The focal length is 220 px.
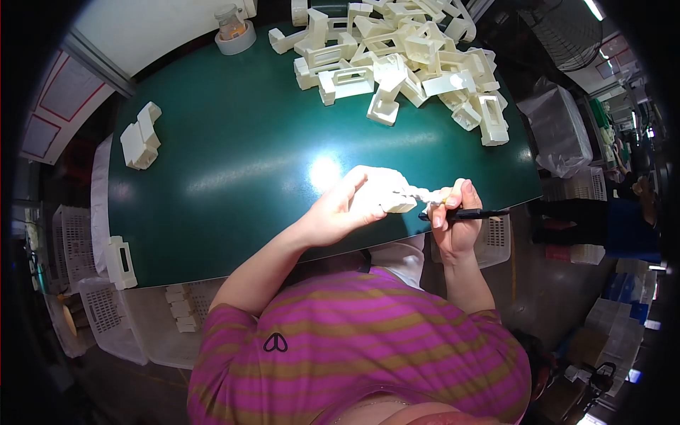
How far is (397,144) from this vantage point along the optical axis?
0.387 m

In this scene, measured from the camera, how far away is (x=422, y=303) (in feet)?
0.882

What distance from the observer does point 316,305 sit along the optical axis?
0.826 feet

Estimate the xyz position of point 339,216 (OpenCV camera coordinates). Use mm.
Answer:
(-3, -1, 251)

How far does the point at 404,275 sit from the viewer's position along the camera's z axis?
0.491 m

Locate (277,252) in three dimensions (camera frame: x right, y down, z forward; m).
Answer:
(-0.083, 0.045, 0.268)

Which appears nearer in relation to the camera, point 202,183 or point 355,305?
point 355,305

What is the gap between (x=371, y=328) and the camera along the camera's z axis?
0.737ft

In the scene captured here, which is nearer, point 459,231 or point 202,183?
point 459,231

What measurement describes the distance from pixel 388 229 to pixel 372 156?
0.135m

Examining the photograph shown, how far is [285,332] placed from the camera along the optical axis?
0.212m

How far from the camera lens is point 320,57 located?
0.352m

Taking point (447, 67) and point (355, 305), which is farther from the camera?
point (447, 67)

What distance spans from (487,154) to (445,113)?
0.447ft

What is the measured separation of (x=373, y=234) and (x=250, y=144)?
279mm

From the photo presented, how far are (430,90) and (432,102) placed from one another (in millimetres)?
45

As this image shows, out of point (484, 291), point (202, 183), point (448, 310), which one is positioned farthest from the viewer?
point (202, 183)

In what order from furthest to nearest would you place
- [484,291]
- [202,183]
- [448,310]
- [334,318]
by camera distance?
[202,183]
[484,291]
[448,310]
[334,318]

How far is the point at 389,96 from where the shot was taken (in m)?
0.362

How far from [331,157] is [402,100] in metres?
0.200

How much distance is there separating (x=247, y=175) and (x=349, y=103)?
237 mm

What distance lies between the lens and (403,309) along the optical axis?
246mm

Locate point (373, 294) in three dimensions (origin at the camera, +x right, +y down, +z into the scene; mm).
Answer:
(40, 101, 273)
